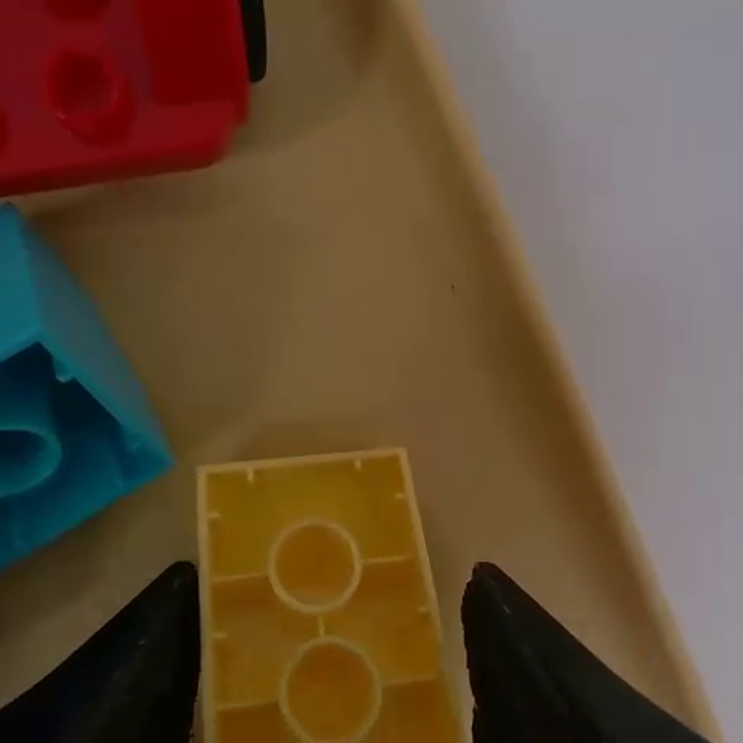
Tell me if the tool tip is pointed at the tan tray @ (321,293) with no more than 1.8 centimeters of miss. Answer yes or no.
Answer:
no
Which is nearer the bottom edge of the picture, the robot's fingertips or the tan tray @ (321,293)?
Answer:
the robot's fingertips
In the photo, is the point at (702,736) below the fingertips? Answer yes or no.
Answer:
yes
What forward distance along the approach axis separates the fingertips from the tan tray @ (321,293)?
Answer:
2.6 centimeters
